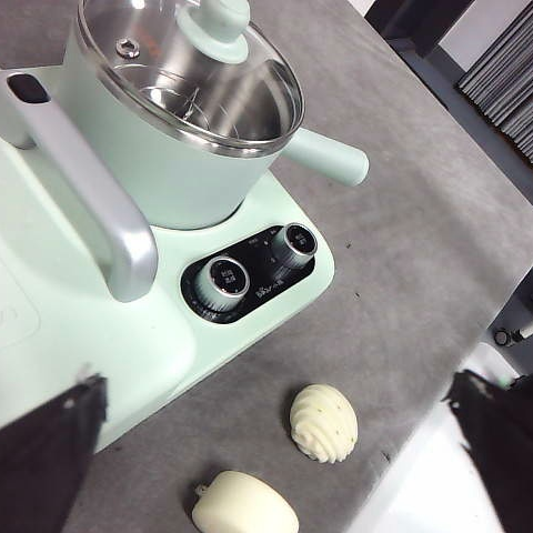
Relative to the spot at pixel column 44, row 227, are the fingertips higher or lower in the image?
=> lower
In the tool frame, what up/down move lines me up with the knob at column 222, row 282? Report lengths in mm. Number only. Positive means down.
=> 54
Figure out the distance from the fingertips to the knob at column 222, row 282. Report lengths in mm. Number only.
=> 212
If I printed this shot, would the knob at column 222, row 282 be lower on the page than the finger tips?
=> no
